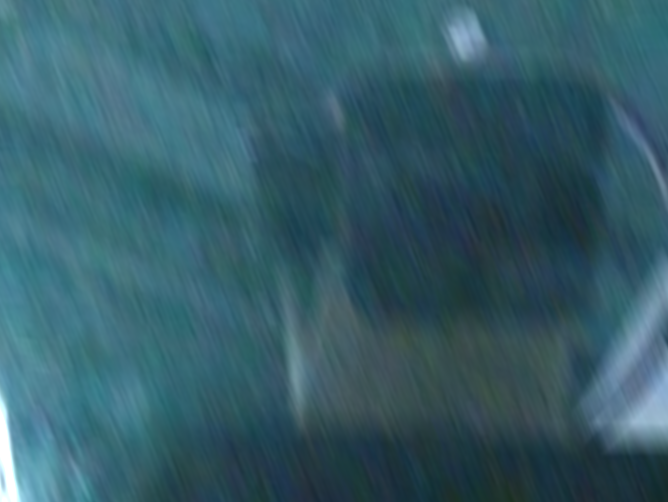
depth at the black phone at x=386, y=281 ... 3.2 inches.
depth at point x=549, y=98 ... 3.1 inches.
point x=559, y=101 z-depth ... 3.1 inches.
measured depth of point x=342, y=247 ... 3.2 inches.
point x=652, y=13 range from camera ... 3.0 inches.
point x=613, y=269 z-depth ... 3.1 inches.
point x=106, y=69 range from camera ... 3.2 inches.
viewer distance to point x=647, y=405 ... 3.1 inches.
